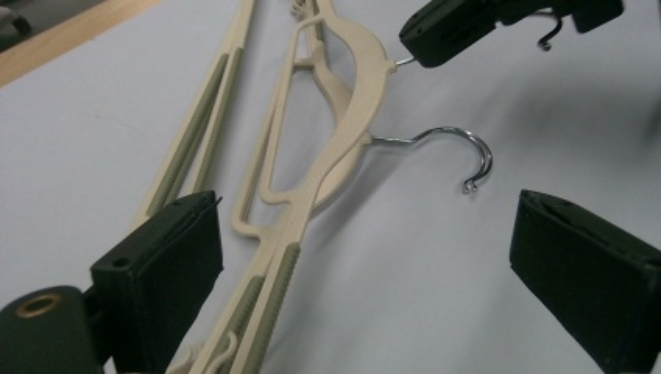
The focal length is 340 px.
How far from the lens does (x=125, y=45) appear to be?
30.4 cm

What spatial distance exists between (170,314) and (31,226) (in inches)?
8.10

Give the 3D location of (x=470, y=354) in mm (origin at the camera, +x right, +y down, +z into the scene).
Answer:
(66, 80, 160)

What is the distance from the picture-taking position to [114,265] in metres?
0.061

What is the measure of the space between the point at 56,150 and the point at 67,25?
208 millimetres

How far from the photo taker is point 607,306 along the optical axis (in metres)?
0.068

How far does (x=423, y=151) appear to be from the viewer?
22.6cm

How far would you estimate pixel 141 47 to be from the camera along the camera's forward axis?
301 mm

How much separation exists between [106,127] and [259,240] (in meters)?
0.157

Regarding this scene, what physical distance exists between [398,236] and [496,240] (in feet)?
0.180

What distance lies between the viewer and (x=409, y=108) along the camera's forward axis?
0.248 metres

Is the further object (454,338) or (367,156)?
(367,156)

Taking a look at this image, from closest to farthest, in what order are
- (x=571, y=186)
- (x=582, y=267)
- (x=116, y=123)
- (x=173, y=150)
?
(x=582, y=267) → (x=571, y=186) → (x=173, y=150) → (x=116, y=123)

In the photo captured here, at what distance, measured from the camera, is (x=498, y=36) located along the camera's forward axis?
0.287 meters

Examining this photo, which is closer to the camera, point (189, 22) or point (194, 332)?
point (194, 332)

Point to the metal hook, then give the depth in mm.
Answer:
(485, 158), 220 mm

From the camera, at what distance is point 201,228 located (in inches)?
3.24

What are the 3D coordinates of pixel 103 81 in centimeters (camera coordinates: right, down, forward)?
(-18.9, -8.7, 27.8)
